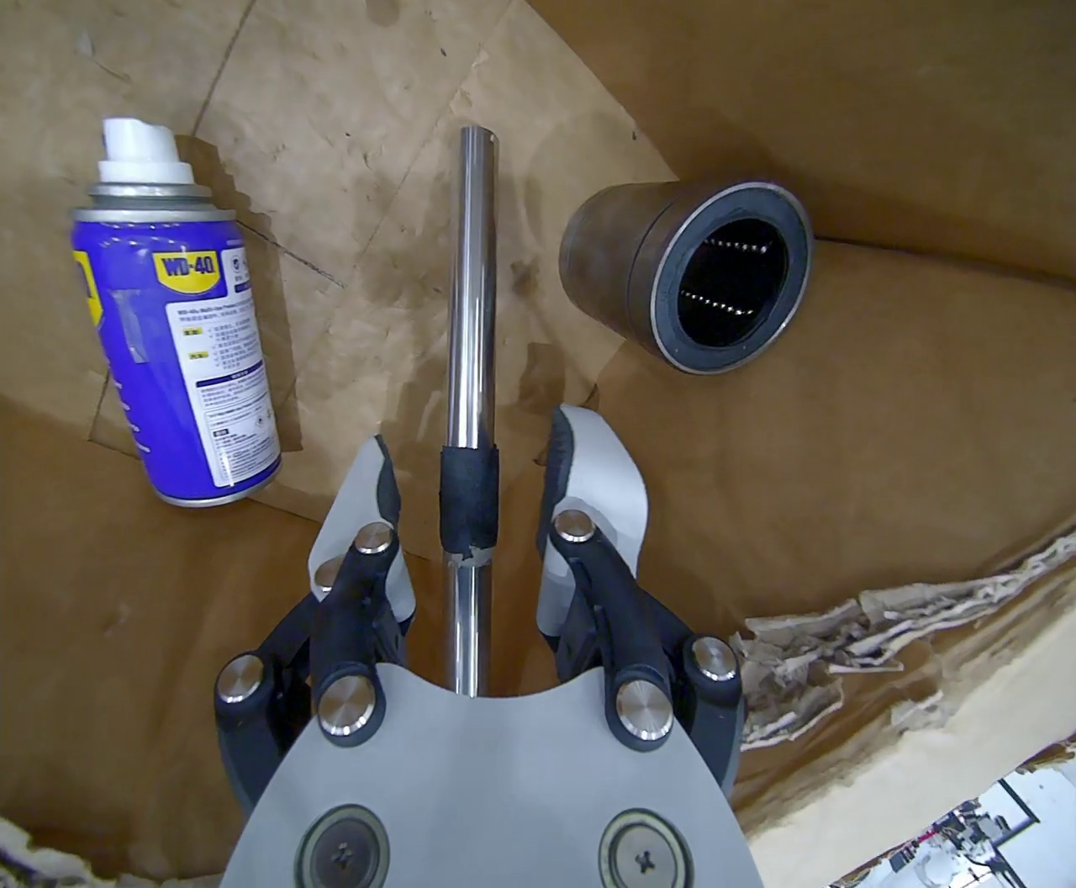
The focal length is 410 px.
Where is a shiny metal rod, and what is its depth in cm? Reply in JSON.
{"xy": [469, 295], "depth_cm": 10.3}
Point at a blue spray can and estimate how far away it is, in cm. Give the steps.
Location: (180, 336)
Endpoints: (121, 118), (231, 502)
Apparent span = √((231 - 121)² + (502 - 118)²) = 399 px
Physical span ≈ 11.9 cm
Distance from the camera = focal length × physical span / apparent span = 410 × 11.9 / 399 = 12.2 cm
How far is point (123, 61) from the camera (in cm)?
10.8
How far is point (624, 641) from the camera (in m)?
0.070
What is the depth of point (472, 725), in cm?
6.5
